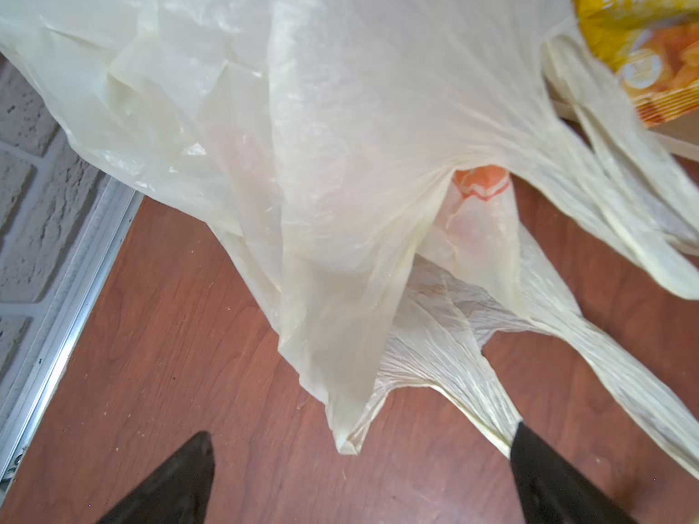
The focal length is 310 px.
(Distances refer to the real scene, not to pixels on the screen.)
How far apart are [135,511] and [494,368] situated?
0.635 feet

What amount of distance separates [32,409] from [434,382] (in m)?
0.333

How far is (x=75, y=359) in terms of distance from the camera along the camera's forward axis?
249 mm

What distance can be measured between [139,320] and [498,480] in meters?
0.278

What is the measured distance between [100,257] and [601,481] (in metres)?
0.417

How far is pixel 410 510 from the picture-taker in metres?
0.190

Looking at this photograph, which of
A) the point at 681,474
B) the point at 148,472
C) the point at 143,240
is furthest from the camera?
the point at 143,240

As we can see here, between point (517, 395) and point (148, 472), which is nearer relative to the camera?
point (517, 395)

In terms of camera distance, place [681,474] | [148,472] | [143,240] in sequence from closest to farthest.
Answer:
[681,474] → [148,472] → [143,240]

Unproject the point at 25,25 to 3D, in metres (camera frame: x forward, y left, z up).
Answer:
(0.138, 0.135, 0.092)

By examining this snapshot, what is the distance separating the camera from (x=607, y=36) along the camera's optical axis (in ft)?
0.617

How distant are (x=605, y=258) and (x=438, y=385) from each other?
139 millimetres

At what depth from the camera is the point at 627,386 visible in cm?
18.0

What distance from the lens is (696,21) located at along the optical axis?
0.579 ft

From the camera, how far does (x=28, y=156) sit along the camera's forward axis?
0.252m

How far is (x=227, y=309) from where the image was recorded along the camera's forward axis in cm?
23.7

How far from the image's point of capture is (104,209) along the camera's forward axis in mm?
315

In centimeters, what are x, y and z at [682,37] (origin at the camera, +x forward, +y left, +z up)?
(17.5, -19.8, 12.4)

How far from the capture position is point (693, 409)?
17.5 cm

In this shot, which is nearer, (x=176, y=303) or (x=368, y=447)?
(x=368, y=447)

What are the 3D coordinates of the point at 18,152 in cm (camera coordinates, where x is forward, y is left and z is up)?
(24.6, 24.8, 7.8)

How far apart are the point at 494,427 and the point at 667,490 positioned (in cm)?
10.2
